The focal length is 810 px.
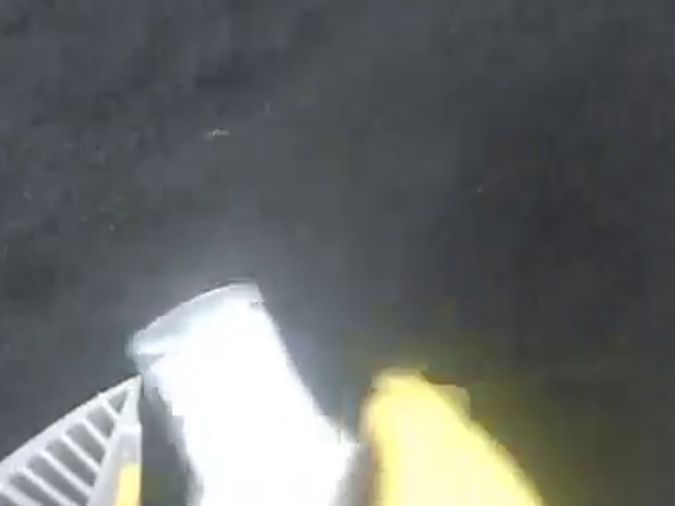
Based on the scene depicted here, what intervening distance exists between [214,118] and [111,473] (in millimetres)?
52

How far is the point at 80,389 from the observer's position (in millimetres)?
118

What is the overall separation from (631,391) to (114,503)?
8.6 cm

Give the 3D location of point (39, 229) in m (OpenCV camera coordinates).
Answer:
(-0.043, -0.003, 0.114)

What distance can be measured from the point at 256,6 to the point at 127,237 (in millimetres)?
38

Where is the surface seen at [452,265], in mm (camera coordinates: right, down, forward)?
(18, 2, 128)

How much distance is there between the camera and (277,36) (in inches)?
4.62

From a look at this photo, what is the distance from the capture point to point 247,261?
0.399 ft

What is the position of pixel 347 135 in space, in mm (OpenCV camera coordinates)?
(1, -17, 122)

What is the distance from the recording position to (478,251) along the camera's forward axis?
0.129m

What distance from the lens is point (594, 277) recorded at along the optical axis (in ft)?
0.439

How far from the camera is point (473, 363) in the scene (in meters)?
0.132

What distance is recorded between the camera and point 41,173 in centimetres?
11.3

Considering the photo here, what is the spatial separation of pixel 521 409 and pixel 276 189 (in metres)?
0.054

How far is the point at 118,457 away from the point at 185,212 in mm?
37

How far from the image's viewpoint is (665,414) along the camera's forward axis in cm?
14.1

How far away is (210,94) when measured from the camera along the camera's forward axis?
11.7cm

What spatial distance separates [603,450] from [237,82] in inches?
3.33
